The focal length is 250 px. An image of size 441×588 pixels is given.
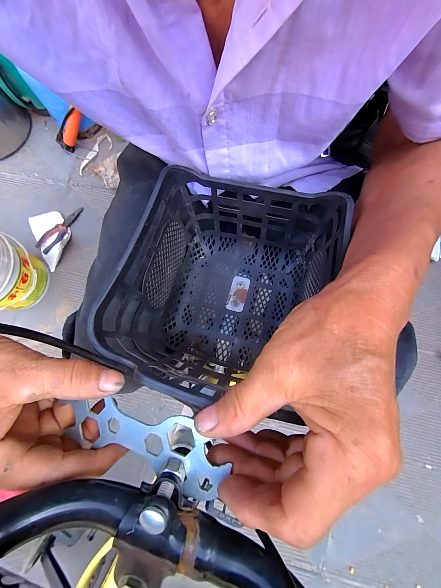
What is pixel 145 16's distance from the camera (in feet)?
0.523

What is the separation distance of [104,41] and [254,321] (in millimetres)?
284

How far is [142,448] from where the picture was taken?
154 millimetres

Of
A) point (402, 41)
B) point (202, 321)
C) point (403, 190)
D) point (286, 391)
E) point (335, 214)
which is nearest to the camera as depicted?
point (286, 391)

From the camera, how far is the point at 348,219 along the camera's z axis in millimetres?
209

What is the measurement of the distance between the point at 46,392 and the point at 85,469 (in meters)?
0.052

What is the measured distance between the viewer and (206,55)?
0.185m

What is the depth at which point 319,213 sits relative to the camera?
25.2cm

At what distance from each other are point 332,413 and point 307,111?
0.223m

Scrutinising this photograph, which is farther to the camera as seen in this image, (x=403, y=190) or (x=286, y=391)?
(x=403, y=190)

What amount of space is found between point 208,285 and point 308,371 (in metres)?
0.238

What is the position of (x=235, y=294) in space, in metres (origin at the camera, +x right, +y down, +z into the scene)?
(0.020, 0.001, 0.327)

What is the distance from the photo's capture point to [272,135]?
23.1 centimetres

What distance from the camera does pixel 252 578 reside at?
0.381ft

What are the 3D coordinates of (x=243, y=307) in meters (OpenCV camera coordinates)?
(0.030, 0.018, 0.321)

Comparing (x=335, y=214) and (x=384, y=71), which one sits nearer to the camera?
(x=384, y=71)

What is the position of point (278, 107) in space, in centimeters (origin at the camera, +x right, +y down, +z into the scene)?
(5.0, -16.0, 21.2)

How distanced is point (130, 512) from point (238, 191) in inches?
10.66

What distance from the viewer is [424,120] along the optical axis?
195mm

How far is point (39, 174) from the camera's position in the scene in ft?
2.757

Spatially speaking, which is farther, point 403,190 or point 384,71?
point 403,190

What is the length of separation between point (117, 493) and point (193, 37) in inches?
11.65

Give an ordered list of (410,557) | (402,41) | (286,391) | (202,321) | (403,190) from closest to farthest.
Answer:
(286,391)
(402,41)
(403,190)
(202,321)
(410,557)
